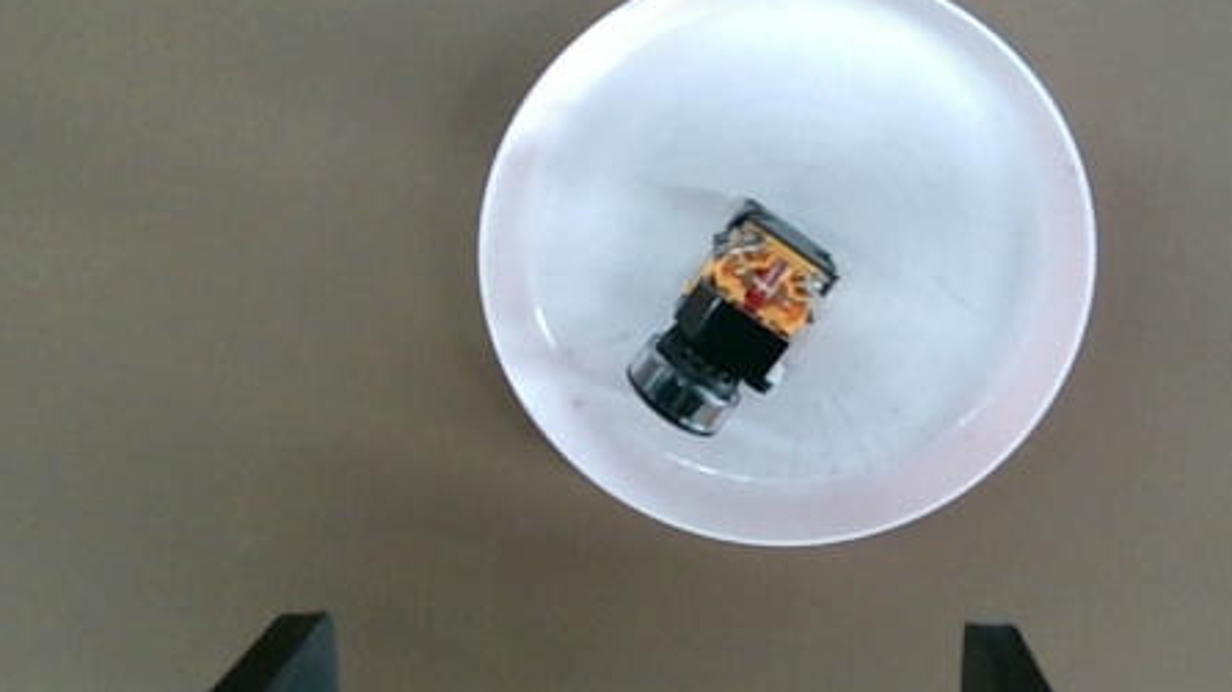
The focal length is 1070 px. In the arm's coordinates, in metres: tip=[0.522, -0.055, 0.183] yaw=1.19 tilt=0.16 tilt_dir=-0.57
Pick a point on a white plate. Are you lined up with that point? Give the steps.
White plate: at (822, 89)
Going straight down, the gripper lands at: (702, 319)
Error right in the image ≈ 0.036 m
Error up in the image ≈ 0.064 m
Image right, in the arm's axes = (cos(yaw), sin(yaw)) = (cos(1.19), sin(1.19)) = (0.372, 0.928)
Image up, in the arm's axes = (-sin(yaw), cos(yaw)) = (-0.928, 0.372)
Move = error right × image right + error up × image up = 0.036 × (0.372, 0.928) + 0.064 × (-0.928, 0.372) = (-0.046, 0.057) m
New position = tip + move = (0.522, -0.055) + (-0.046, 0.057) = (0.476, 0.002) m
Length of the move = √((-0.046)² + 0.057²) = 0.073 m
Lined up (within 0.02 m)? 0.073 ≥ 0.02, so no
